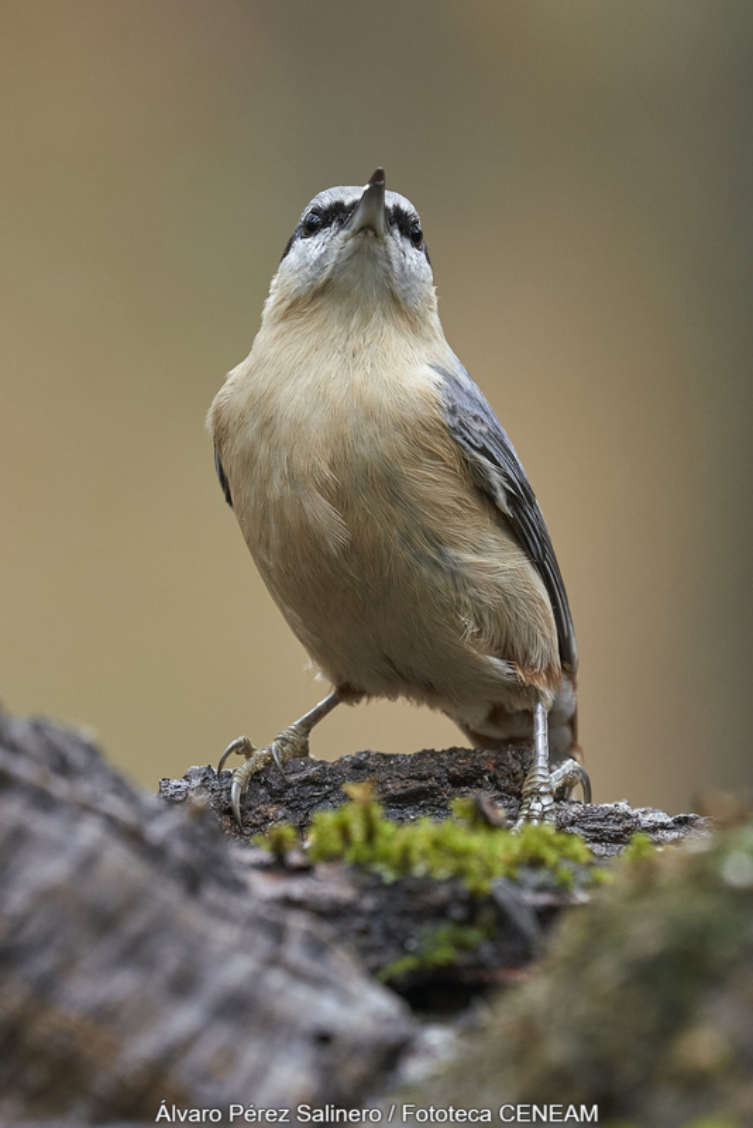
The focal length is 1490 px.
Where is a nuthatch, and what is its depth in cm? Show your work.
Pixel: (395, 501)
Endpoints: (299, 224), (519, 822)
Apparent size = √((519 - 299)² + (822 - 224)²) = 637 px
Actual size ≈ 11.0 cm
Distance = focal length × actual size / apparent size = 1490 × 11.0 / 637 = 25.7 cm
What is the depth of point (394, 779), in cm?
25.4
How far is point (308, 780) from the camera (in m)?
0.256
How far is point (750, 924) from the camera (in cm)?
14.2
